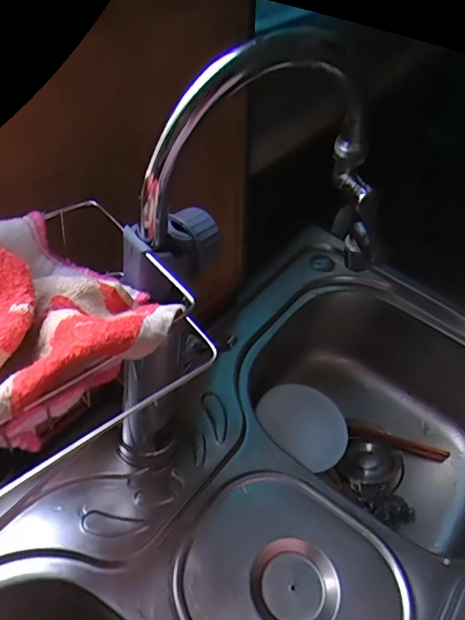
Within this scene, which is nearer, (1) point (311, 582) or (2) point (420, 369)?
(1) point (311, 582)

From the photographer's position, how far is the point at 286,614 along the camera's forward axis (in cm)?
39.9

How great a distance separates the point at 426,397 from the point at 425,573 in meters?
0.282

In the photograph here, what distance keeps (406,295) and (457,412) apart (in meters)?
0.170

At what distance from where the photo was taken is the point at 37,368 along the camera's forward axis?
20.0 centimetres

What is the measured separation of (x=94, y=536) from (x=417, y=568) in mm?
286

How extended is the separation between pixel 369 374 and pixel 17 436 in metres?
0.568

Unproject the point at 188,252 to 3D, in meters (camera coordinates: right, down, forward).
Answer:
(-0.027, -0.036, 0.303)

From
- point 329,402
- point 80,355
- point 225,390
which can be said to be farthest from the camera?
point 329,402

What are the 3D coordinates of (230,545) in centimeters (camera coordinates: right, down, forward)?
(-0.2, 20.6, 42.7)

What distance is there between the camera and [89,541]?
16.19 inches

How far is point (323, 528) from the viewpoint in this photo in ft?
1.447

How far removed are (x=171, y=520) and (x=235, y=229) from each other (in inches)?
11.35

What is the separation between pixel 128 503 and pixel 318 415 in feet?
0.924

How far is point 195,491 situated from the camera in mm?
449

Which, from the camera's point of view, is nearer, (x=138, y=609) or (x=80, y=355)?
(x=80, y=355)

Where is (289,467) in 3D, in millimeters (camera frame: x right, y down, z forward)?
(57, 156, 484)

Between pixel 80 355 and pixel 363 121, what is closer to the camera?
pixel 80 355

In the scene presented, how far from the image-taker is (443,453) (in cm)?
66.4

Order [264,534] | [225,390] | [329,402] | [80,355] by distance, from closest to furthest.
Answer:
1. [80,355]
2. [264,534]
3. [225,390]
4. [329,402]

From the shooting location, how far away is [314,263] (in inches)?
26.48

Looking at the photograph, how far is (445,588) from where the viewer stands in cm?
42.5

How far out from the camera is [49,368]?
7.83 inches
